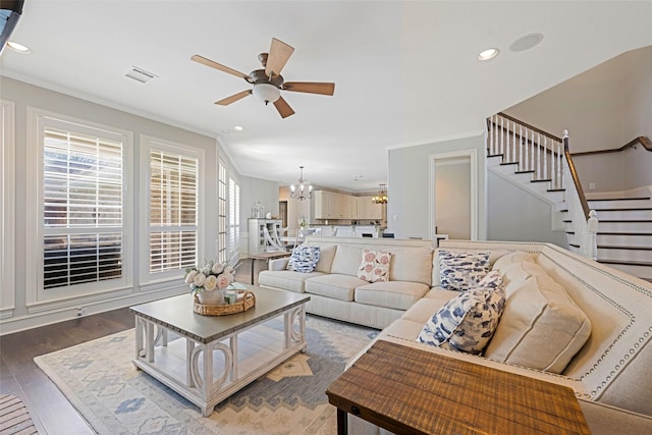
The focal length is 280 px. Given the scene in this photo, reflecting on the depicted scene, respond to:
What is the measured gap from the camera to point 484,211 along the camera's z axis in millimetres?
4469

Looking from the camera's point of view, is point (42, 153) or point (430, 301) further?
point (42, 153)

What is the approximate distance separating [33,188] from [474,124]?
5621mm

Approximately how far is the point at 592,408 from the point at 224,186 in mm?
5834

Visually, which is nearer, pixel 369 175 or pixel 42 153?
pixel 42 153

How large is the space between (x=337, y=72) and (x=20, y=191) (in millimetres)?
3456

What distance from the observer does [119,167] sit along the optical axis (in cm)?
361

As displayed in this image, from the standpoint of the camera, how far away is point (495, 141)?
17.1 ft

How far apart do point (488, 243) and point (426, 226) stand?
1.88 metres

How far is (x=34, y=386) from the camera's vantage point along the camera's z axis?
192 cm

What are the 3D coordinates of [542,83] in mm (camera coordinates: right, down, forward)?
(2252, -1399, 2873)

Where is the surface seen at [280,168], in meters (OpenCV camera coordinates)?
(-1.23, -1.33, 7.52)

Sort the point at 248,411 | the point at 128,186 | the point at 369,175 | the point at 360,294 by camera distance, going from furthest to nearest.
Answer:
the point at 369,175 > the point at 128,186 > the point at 360,294 > the point at 248,411

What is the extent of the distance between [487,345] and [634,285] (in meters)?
0.57

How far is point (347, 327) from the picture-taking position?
9.75ft

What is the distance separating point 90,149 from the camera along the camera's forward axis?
3355 millimetres

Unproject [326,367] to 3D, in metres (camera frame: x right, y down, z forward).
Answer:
(0.00, 1.18, 2.17)

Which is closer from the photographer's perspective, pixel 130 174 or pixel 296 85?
pixel 296 85

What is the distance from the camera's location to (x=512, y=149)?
5086 mm

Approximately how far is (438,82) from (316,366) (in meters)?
3.00

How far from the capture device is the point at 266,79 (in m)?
2.28

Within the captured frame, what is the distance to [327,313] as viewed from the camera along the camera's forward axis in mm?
3127

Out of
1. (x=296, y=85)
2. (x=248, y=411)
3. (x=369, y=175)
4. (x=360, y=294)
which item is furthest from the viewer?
(x=369, y=175)
